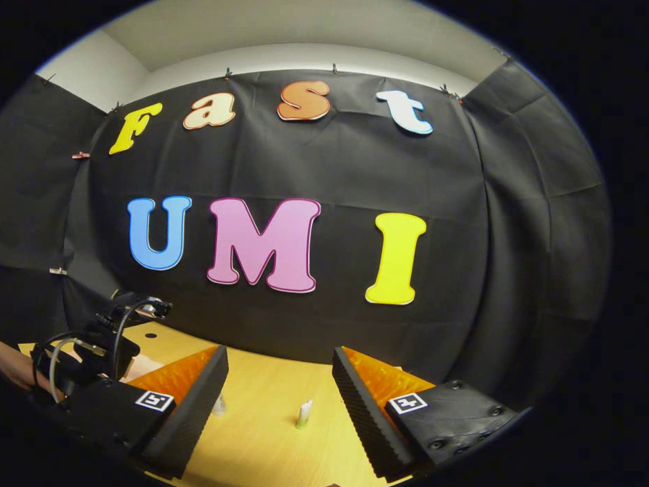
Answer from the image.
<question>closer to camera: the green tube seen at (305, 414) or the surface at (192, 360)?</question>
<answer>the surface at (192, 360)</answer>
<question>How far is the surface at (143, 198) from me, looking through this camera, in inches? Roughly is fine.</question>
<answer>26 in</answer>
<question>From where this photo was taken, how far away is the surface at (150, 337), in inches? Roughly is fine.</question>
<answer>26 in</answer>
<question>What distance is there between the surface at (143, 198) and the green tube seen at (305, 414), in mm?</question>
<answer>988 mm</answer>
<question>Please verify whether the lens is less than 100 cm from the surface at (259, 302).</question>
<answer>yes</answer>
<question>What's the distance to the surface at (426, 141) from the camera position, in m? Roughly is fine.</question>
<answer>0.66 m</answer>
